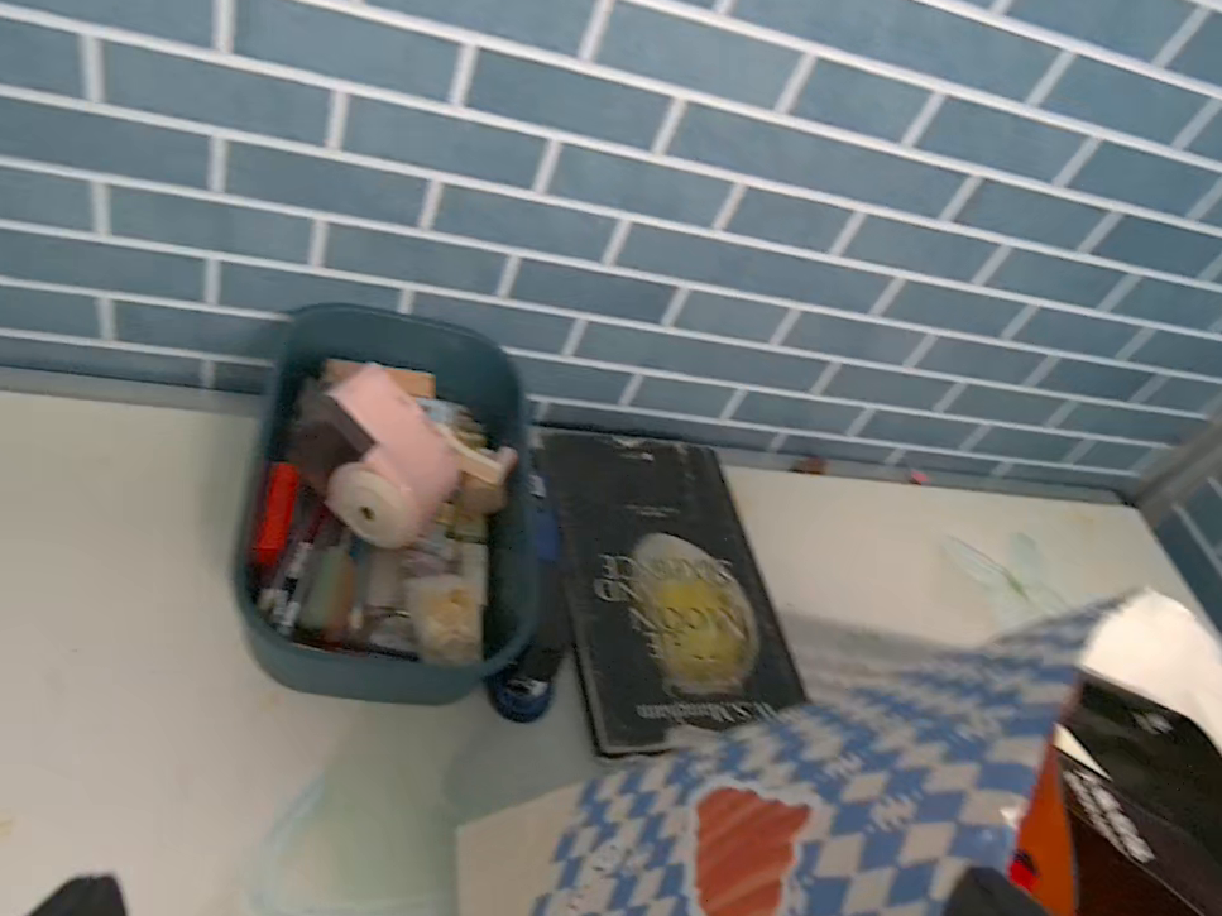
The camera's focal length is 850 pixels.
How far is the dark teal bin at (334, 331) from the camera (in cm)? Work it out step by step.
True span ~ 24.0 cm
Opposite edges: (374, 699), (415, 317)
Span in pixels = sqrt((415 - 374)**2 + (699 - 317)**2) = 384 px
Distance from the camera = focal length * true span / span in pixels = 850 * 24.0 / 384 = 53.1 cm
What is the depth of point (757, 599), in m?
0.582
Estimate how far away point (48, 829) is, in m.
0.399
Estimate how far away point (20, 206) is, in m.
0.490
